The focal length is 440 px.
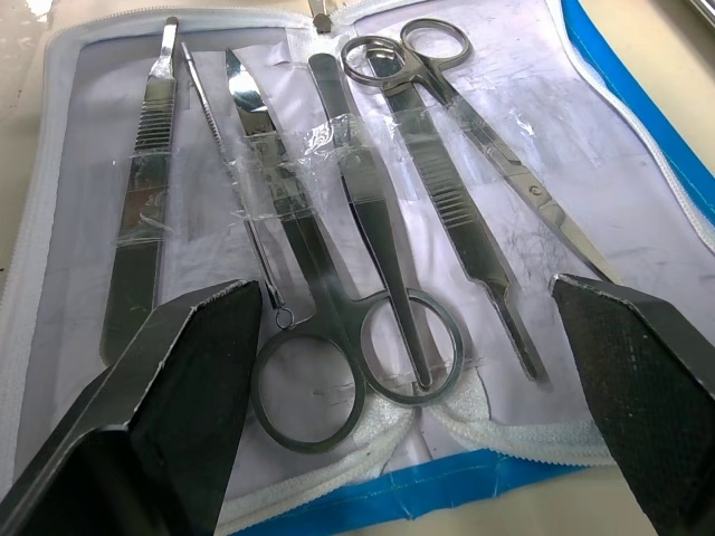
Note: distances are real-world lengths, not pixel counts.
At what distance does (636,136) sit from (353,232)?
0.083 meters

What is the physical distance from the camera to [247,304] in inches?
3.75

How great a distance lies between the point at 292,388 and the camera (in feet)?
0.312

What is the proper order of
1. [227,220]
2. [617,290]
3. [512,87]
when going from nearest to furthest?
1. [617,290]
2. [227,220]
3. [512,87]

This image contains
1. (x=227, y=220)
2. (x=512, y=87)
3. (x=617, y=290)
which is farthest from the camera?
(x=512, y=87)

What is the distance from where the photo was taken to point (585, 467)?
8.4cm

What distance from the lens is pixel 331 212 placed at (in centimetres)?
11.4

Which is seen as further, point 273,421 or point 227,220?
point 227,220

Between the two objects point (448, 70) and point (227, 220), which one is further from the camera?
point (448, 70)

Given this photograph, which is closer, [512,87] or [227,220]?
[227,220]

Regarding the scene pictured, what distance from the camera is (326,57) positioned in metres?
0.144

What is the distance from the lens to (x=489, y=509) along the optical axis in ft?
0.272

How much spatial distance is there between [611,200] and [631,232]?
0.034 feet

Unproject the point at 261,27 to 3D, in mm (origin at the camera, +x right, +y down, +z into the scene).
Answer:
(-33, -83, 154)

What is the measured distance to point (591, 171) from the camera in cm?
11.8

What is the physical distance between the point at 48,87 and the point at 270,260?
101mm

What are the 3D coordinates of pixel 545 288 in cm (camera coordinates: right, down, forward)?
(4.5, 0.6, 10.3)

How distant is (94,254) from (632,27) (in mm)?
181

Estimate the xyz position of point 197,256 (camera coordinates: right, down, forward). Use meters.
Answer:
(-0.039, -0.002, 0.109)

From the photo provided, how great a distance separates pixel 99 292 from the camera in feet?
0.339

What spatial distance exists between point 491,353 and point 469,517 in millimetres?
33

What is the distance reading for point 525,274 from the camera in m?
0.105

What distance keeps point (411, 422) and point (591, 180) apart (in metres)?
0.080
